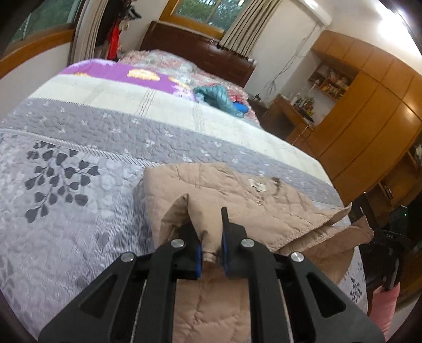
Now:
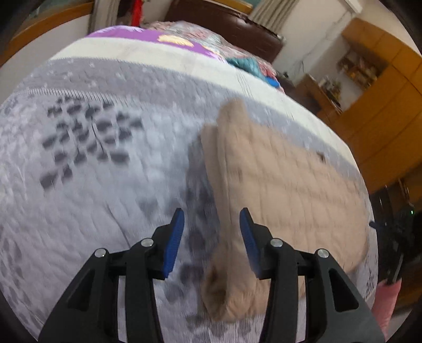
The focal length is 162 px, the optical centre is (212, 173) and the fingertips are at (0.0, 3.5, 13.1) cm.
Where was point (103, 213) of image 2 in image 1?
[70, 243]
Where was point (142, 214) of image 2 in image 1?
[98, 245]
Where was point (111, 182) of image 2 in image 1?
[75, 219]
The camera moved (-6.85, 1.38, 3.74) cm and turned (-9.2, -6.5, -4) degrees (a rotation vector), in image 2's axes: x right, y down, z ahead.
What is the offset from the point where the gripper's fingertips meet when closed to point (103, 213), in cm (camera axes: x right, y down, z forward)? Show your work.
In image 1: (70, 243)
Lens distortion: too large to triangulate
Depth ≈ 14.1 cm
Right of the camera ≈ -11.6 cm
Down from the camera ≈ 4.2 cm
Offset = (right, down, depth) - fingertips = (-11.6, 4.2, 14.1) - (0.0, 3.5, 13.1) = (-11.6, 0.7, 1.0) cm
Would closing now pinch that exact spot? no
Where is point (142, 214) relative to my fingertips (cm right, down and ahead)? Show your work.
In image 1: (98, 245)
Lens distortion: too large to triangulate
Depth ≈ 15.9 cm
Right of the camera ≈ -7.5 cm
Down from the camera ≈ 4.4 cm
Offset = (right, down, depth) - fingertips = (-7.5, 4.4, 15.9) - (0.0, 3.5, 13.1) = (-7.5, 0.9, 2.8) cm
Would closing now pinch that exact spot? no
